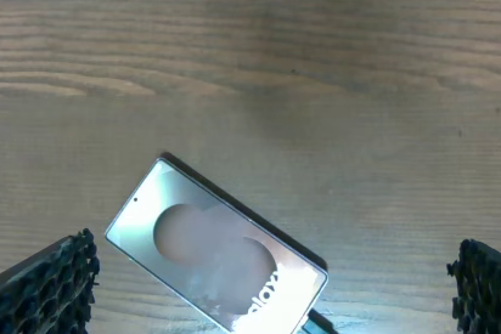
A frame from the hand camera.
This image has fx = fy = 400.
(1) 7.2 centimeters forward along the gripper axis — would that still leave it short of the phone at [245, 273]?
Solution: Yes
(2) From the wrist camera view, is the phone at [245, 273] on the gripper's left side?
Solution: Yes
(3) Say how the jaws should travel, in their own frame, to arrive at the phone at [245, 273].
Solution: Left: 3.0 centimeters; down: 16.1 centimeters; forward: 14.6 centimeters
